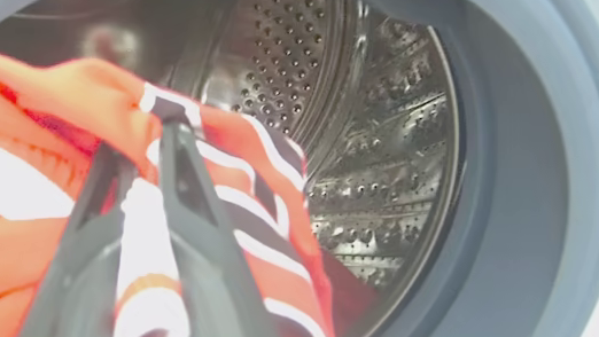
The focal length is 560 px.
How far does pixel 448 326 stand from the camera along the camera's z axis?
0.340 meters

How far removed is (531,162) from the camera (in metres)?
0.275

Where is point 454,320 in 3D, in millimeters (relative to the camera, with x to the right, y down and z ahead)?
(79, 80, 337)

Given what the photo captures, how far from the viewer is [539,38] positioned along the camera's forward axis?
0.207 m

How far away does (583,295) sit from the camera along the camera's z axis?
0.913ft

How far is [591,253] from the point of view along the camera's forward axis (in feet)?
0.879

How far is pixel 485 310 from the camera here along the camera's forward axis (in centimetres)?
32.2

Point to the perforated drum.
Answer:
(381, 146)

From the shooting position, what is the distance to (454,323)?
0.337m

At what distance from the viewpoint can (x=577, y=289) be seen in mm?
276
